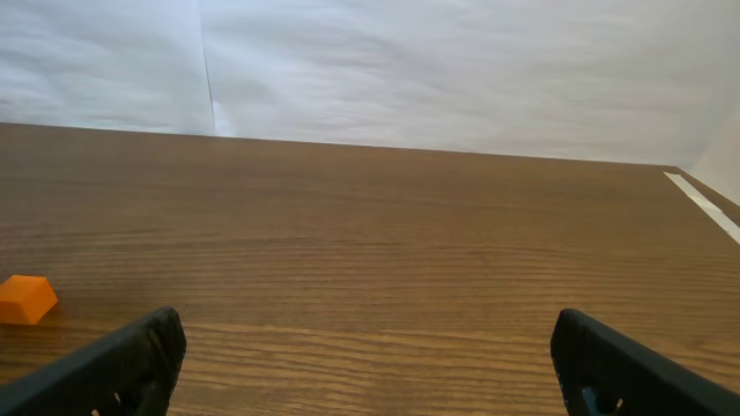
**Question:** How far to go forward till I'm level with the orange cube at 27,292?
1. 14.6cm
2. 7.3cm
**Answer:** 1

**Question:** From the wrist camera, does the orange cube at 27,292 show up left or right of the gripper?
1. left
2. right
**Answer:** 1

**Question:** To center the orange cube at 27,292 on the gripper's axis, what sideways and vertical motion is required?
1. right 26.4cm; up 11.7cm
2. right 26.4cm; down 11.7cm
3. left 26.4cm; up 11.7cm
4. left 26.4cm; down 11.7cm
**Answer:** 4

